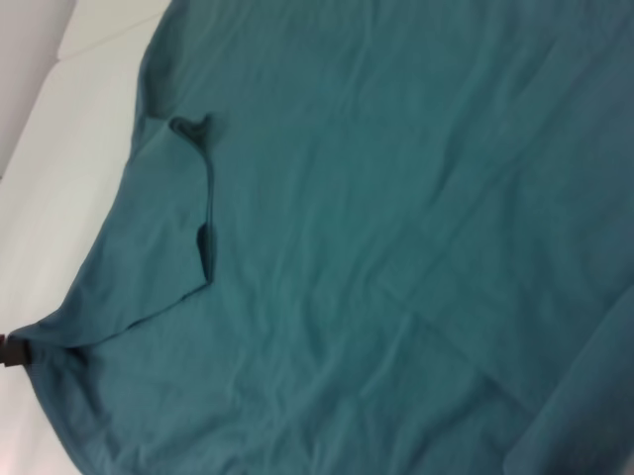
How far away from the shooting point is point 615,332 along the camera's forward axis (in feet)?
0.704

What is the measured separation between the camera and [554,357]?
0.225m

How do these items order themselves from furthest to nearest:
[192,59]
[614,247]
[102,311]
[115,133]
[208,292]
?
[115,133], [192,59], [102,311], [208,292], [614,247]

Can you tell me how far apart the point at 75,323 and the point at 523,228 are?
0.368 m

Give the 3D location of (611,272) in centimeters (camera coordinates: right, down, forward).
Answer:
(10.7, 1.2, 22.4)

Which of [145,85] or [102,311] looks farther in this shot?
[145,85]

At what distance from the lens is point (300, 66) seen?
0.416 meters

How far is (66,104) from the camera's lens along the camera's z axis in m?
0.744

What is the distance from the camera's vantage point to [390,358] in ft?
0.893

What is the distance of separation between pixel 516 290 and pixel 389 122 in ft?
0.428

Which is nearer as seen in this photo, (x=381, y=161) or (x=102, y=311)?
(x=381, y=161)

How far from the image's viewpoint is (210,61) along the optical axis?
509 mm

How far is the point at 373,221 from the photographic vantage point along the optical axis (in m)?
0.312

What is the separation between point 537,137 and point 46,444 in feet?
1.389

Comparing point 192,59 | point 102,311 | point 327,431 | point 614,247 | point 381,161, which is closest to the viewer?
point 614,247

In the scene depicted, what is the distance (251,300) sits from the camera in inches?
13.94

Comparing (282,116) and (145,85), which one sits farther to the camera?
(145,85)

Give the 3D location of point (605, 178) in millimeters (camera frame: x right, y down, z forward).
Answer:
(111, -24, 239)

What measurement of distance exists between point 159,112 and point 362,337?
1.107ft

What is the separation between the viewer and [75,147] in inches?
26.39

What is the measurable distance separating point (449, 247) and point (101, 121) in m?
0.491

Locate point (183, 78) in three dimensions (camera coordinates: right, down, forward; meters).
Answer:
(-0.122, -0.142, 0.529)

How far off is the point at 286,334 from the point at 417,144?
0.402 feet
